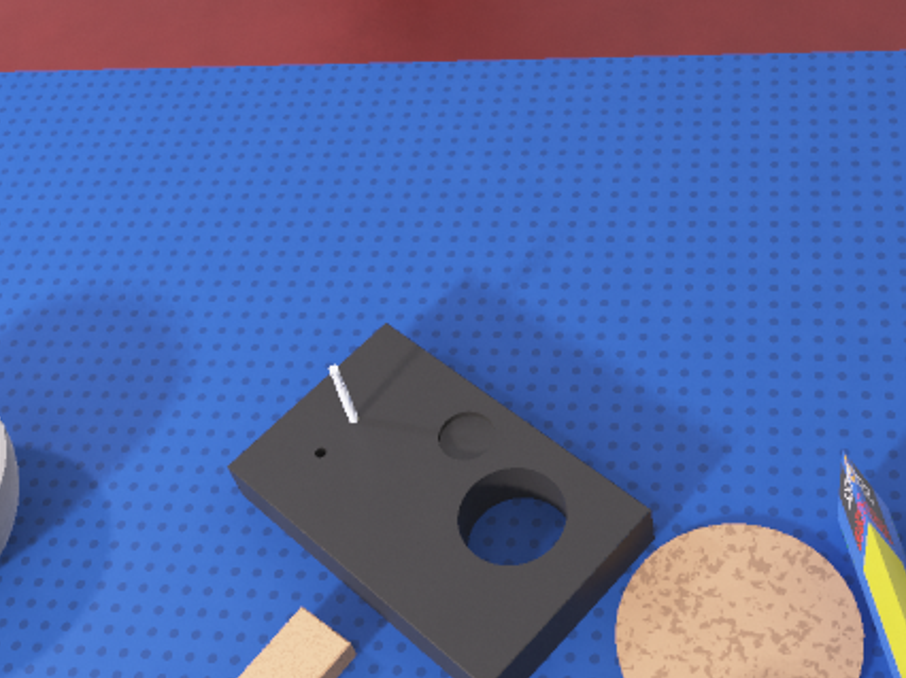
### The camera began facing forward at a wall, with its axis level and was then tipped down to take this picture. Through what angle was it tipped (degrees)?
52

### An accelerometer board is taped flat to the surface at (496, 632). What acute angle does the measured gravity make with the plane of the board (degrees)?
90

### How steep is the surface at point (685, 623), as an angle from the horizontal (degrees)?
0

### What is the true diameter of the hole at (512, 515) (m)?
0.05

